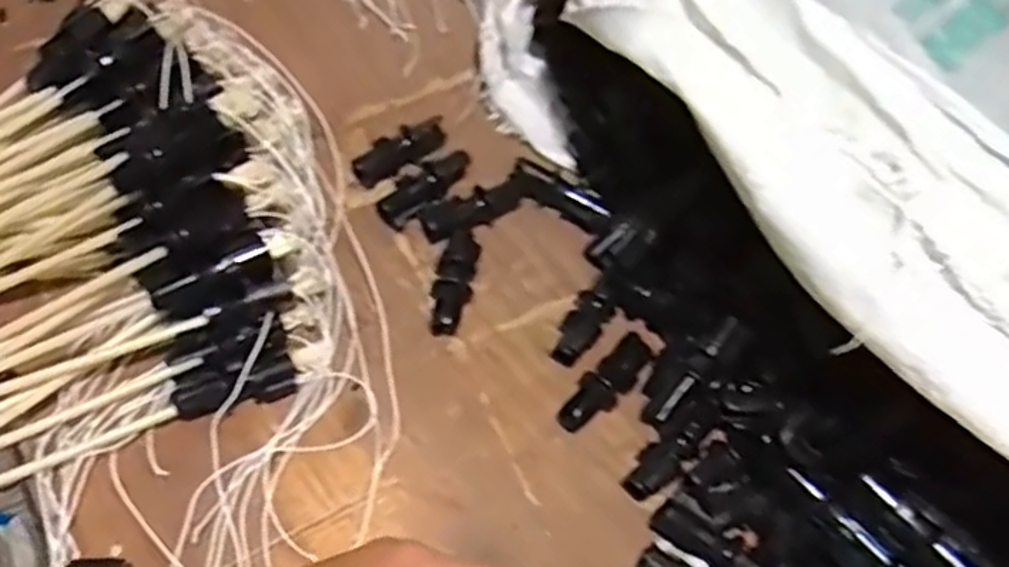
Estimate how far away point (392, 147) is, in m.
0.536
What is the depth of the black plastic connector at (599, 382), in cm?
48.6
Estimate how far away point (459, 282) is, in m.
0.497
